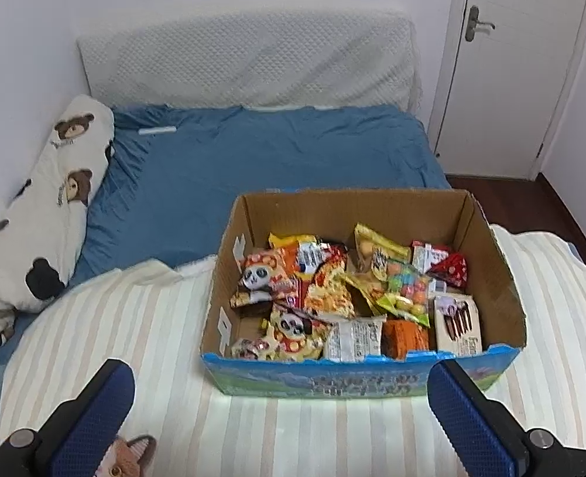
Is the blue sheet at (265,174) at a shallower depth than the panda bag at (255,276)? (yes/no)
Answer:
No
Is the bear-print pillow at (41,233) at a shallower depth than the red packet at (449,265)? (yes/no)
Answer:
No
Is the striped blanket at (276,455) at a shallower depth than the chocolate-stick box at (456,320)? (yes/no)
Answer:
Yes
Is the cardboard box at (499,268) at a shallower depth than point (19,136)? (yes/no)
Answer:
Yes
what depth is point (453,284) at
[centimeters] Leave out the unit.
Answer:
47.7
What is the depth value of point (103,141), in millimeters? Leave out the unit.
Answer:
1230
